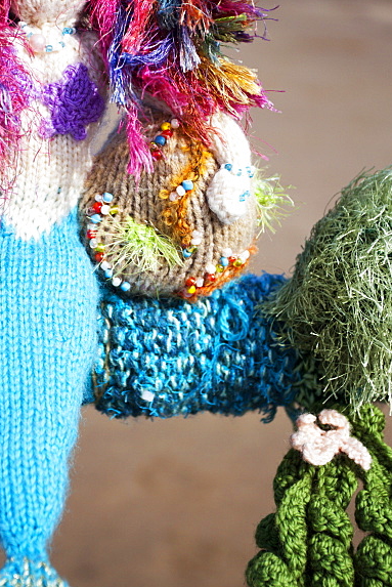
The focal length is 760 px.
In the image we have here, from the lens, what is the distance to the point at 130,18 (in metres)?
0.47

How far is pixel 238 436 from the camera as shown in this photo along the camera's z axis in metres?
2.87

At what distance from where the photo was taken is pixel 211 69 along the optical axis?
471mm

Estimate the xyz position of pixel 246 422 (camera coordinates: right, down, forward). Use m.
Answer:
(0.19, 0.49, 2.93)

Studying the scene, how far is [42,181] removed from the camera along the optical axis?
1.61 feet

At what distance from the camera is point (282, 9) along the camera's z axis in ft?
28.4

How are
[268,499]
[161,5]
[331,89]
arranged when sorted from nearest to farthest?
1. [161,5]
2. [268,499]
3. [331,89]

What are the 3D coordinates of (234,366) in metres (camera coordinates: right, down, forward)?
(0.03, 0.05, 0.54)

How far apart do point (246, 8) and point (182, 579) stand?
6.35 ft

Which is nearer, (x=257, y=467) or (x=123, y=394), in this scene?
(x=123, y=394)

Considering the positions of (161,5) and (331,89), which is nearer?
(161,5)

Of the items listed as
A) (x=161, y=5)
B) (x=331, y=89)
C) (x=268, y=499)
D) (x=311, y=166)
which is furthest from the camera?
(x=331, y=89)

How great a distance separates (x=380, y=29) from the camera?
25.3ft

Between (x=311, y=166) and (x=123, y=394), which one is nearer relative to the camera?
(x=123, y=394)

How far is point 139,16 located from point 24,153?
0.11 m

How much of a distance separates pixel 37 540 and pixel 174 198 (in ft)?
0.74

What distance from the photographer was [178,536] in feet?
7.68

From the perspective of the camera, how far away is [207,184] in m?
0.49

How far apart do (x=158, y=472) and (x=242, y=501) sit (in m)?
0.31

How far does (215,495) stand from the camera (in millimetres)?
2552

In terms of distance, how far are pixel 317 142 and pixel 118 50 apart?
16.3ft

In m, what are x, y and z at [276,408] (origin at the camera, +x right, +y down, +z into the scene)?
(0.06, 0.08, 0.57)

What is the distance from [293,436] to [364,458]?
0.16 feet
